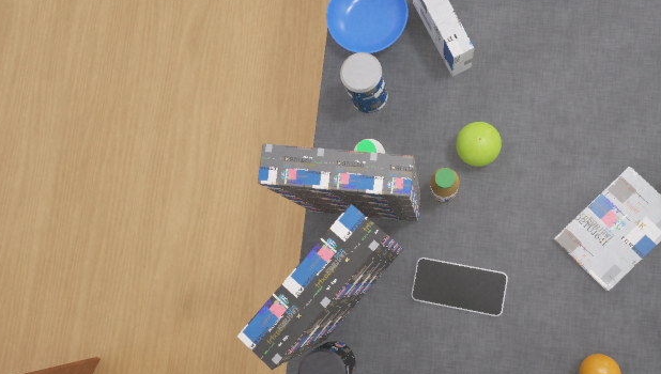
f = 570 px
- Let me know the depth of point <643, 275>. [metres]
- 0.885 m.
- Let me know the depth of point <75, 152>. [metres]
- 1.942 m.
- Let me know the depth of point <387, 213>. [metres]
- 0.883 m.
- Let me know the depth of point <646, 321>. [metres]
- 0.874 m.
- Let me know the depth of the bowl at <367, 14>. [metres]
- 1.039 m.
